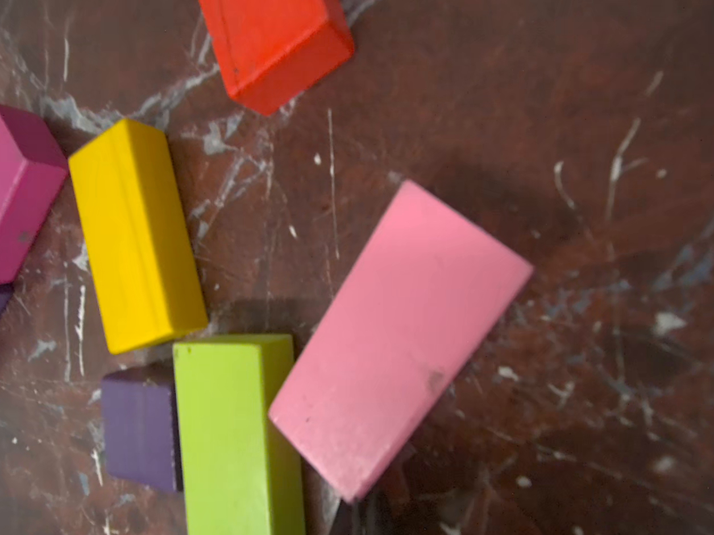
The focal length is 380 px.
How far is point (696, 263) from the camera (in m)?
0.069
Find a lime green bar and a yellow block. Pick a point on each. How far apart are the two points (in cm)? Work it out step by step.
Lime green bar: pixel (243, 465), depth ≈ 9.6 cm
Yellow block: pixel (121, 169), depth ≈ 11.0 cm
Offset across the image ≈ 8.2 cm
Depth offset = 11.0 − 9.6 = 1.4 cm
Distance = √(offset across the image² + depth offset²) = √(8.2² + 1.4²) = 8.3 cm
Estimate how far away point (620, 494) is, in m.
0.076
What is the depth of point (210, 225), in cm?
11.6
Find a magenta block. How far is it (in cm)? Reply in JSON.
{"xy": [19, 169], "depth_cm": 13.1}
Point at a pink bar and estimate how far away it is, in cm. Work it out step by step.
Position in the image: (428, 290)
Edges: (304, 456), (471, 223)
Span in pixels = √((471 − 304)² + (456 − 223)²) = 287 px
True span ≈ 5.9 cm
Distance = focal length × true span / span in pixels = 380 × 5.9 / 287 = 7.8 cm
